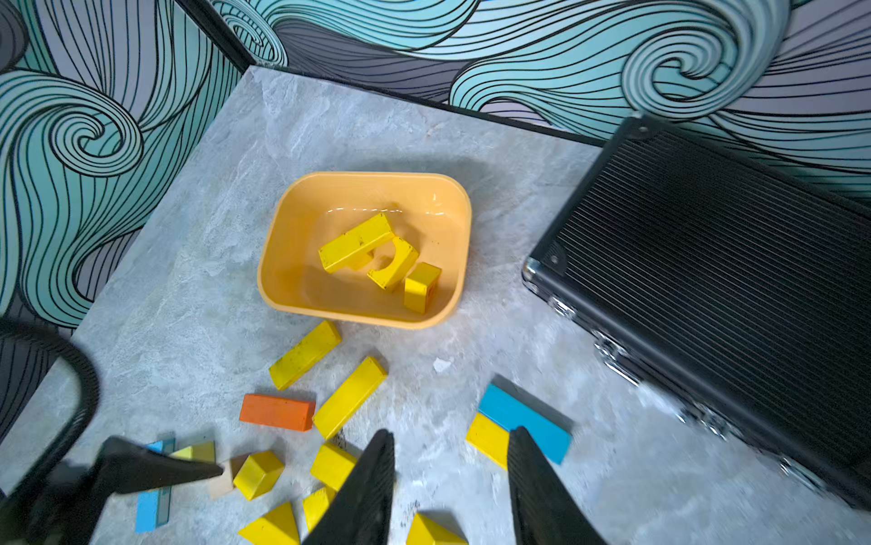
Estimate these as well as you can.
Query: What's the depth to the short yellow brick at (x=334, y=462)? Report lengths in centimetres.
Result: The depth is 32.2 centimetres.
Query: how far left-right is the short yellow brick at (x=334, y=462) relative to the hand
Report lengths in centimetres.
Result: Approximately 11.4 centimetres left.
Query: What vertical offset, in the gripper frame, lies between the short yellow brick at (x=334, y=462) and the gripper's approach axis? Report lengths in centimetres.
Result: The short yellow brick at (x=334, y=462) is 22.5 centimetres down.
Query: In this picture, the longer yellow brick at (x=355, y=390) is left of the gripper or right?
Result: I'd say left.
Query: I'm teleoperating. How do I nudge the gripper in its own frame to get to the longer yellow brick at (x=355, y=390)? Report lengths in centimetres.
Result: Measured from the fingertips in the gripper frame, the longer yellow brick at (x=355, y=390) lies 9.7 centimetres left, 17.7 centimetres down and 18.6 centimetres forward.
